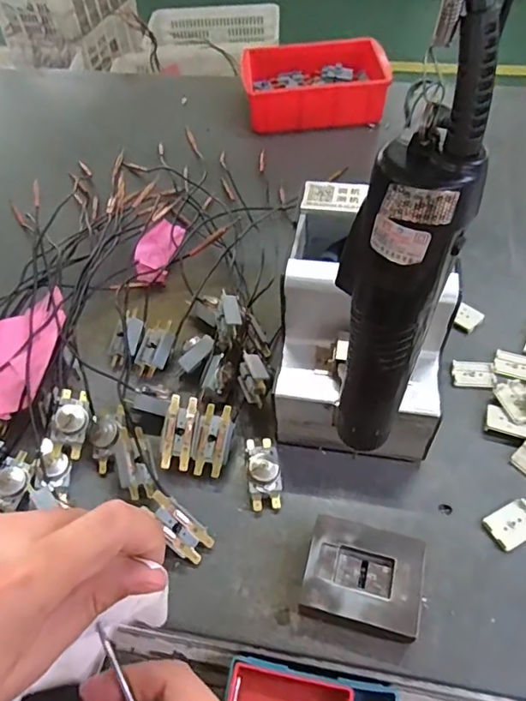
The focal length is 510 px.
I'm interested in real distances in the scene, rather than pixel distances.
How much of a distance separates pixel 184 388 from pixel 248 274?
15.5 centimetres

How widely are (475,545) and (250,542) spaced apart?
17.2 cm

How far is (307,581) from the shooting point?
361 millimetres

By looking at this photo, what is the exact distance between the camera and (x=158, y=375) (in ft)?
1.61

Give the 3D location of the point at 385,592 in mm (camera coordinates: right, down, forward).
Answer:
(85, 169, 359)

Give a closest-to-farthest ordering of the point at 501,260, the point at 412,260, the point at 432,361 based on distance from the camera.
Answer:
the point at 412,260, the point at 432,361, the point at 501,260

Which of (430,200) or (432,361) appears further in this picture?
(432,361)

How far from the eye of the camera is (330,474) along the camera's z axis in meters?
0.43

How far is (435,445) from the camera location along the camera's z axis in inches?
17.43

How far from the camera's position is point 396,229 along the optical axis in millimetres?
187

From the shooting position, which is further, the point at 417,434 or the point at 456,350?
the point at 456,350

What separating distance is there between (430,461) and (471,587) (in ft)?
0.33

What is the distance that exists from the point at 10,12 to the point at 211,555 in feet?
7.40

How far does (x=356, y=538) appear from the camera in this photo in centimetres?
37.6

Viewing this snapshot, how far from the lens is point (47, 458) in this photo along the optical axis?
42.3cm

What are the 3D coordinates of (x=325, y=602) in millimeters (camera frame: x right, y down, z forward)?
(43, 171, 349)

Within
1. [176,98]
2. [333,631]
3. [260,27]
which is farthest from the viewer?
[260,27]

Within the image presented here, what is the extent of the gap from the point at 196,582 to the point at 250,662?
0.07m

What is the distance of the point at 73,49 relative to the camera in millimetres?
1932

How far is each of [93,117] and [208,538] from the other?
2.295 feet

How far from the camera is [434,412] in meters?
0.37

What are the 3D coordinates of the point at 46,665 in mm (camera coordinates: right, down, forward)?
(-80, 116, 190)

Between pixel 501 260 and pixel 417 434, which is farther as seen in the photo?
pixel 501 260
